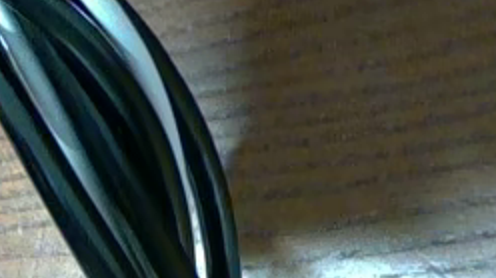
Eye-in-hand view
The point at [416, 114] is 0.000 m above the table.
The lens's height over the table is 0.104 m.
